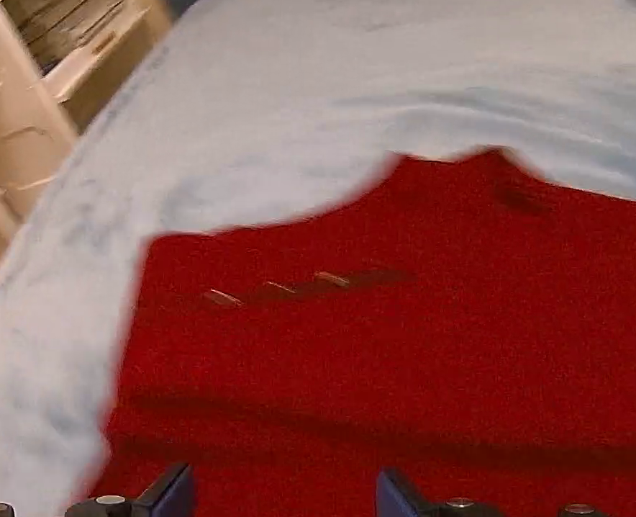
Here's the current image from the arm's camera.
Q1. The point at (277, 140): less than 30 cm from camera?
A: No B: Yes
A1. A

Q2. The point at (68, 480): less than 19 cm from camera?
A: No B: Yes
A2. A

Q3. The point at (357, 500): less than 60 cm from camera?
A: No B: Yes
A3. B

Q4. The point at (97, 472): less than 20 cm from camera?
A: Yes B: No
A4. B

Q5. The point at (188, 306): less than 50 cm from camera?
A: Yes B: No
A5. A

Q6. The point at (346, 500): less than 54 cm from camera?
A: Yes B: No
A6. A

